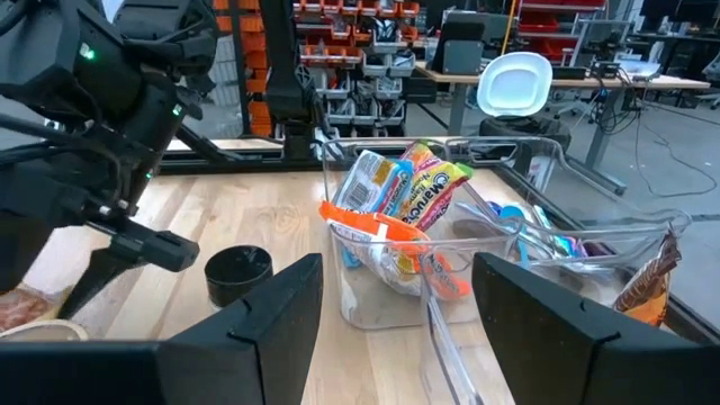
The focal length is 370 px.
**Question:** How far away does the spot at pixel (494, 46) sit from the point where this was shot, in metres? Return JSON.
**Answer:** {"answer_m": 2.300}

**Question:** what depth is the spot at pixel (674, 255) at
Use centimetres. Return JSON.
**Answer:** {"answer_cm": 25.5}

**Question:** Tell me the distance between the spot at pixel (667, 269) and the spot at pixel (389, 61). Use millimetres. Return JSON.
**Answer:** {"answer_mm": 2122}

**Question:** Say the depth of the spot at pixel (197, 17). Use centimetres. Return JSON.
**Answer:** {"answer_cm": 31.2}

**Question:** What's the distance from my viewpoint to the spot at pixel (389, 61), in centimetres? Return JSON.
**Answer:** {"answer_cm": 216.9}

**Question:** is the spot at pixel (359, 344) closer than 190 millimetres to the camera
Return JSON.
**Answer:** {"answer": false}

